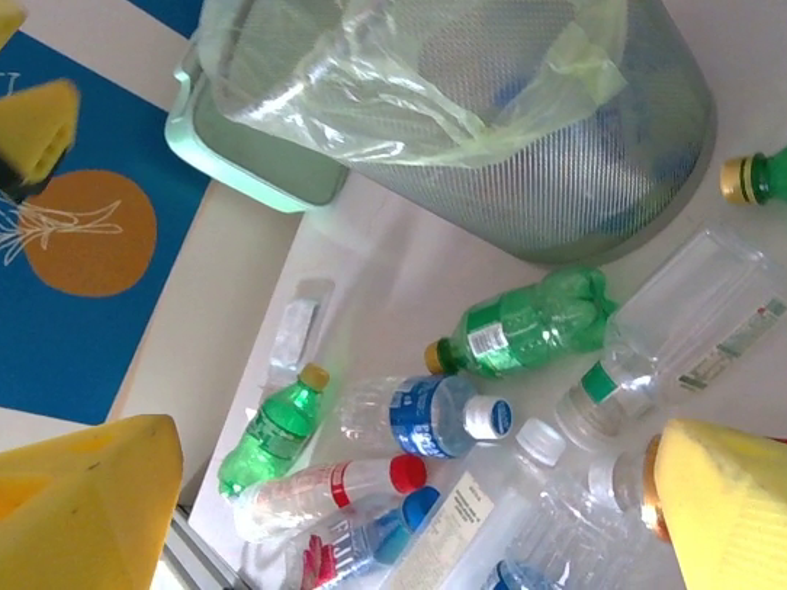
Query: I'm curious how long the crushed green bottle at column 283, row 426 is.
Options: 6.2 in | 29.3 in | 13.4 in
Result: 6.2 in
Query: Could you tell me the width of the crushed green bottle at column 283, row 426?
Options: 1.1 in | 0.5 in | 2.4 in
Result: 2.4 in
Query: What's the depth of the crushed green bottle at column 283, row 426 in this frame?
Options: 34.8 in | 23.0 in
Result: 23.0 in
